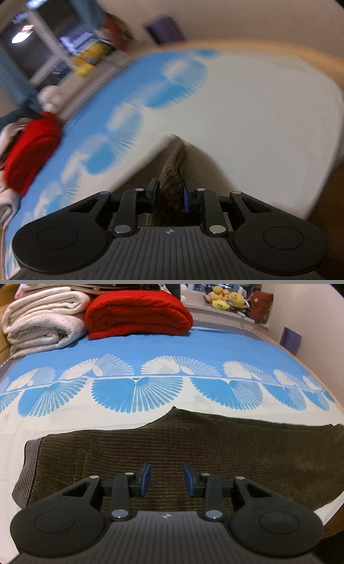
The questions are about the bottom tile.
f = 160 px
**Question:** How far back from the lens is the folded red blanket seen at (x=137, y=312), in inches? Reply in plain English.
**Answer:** The z-distance from the camera to the folded red blanket seen at (x=137, y=312) is 24.3 inches.

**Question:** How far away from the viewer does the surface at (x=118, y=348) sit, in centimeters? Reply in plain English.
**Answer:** From the viewpoint of this photo, the surface at (x=118, y=348) is 60.6 centimeters away.

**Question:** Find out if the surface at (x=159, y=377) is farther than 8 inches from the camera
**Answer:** Yes.

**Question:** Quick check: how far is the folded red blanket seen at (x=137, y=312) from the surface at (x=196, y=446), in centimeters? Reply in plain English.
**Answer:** A string stretched from the folded red blanket seen at (x=137, y=312) to the surface at (x=196, y=446) would measure 71.1 centimeters.

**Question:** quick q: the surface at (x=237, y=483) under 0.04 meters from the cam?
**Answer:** No.

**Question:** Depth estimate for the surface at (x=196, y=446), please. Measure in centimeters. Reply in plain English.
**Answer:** Seen from the camera, the surface at (x=196, y=446) lies at a depth of 27.7 centimeters.

